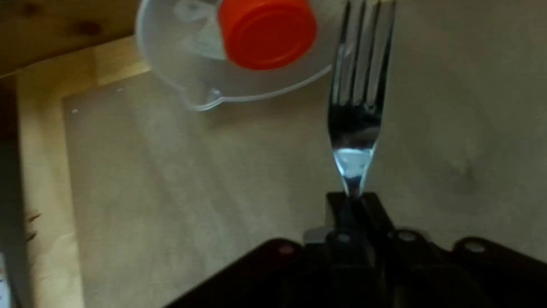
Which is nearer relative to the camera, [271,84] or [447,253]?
[447,253]

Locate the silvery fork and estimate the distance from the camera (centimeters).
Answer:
[355, 124], 17.0 centimeters

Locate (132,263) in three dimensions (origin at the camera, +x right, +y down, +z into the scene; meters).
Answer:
(-0.104, 0.081, 0.305)

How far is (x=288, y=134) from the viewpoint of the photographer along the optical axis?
322 millimetres

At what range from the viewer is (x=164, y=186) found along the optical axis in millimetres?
323

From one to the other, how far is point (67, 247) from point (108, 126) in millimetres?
102

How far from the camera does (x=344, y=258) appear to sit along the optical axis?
0.364 ft

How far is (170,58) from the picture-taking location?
257mm

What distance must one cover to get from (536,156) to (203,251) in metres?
0.244

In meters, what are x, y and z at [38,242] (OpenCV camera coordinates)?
(-0.183, 0.069, 0.323)

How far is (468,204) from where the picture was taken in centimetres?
27.9

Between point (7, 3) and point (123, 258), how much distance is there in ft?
0.705

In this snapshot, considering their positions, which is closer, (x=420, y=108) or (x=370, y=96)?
(x=370, y=96)

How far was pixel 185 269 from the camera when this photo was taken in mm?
296

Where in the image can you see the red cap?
(267, 22)

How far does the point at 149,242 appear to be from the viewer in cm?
30.8

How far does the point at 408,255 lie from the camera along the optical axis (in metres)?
0.115

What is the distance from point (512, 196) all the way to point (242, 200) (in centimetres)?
18.8

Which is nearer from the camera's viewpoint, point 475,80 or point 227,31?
point 227,31
